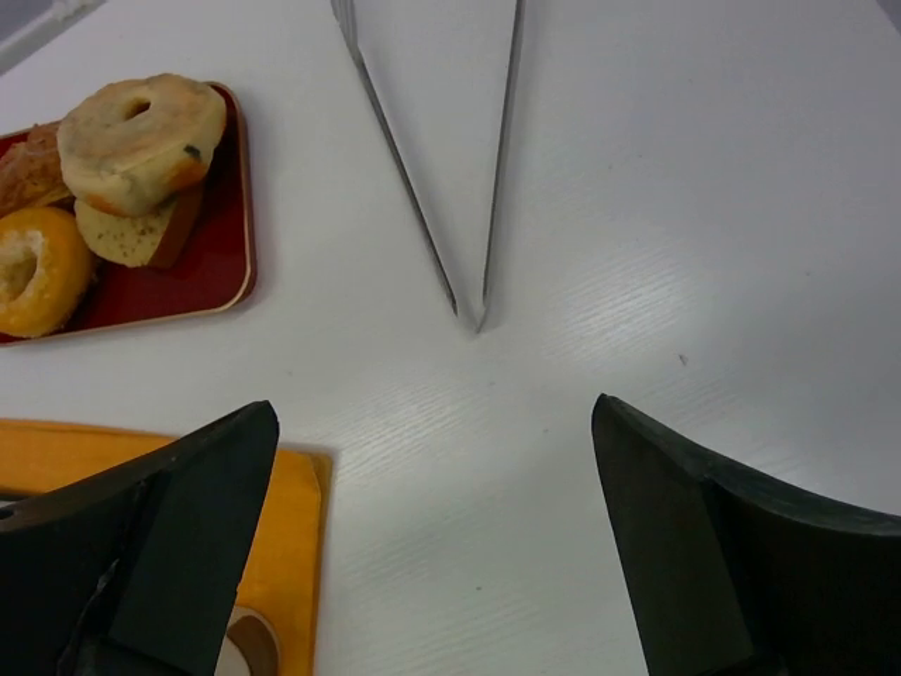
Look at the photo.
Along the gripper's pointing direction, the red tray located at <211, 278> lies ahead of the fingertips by 20.3cm.
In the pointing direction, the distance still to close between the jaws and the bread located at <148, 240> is 22.0cm.
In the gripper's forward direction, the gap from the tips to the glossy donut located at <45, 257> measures 21.5cm.
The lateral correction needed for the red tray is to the left.
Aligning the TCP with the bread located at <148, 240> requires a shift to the left.
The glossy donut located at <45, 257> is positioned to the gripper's left.
